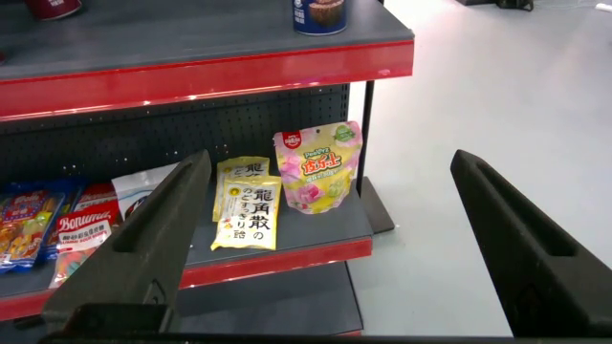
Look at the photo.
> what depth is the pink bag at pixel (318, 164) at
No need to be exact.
Close to 66 cm.
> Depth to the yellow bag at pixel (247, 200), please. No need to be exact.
It's about 73 cm away.
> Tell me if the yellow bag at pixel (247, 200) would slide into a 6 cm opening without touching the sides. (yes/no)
No
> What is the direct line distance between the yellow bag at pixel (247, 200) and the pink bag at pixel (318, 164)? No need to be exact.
roughly 19 cm
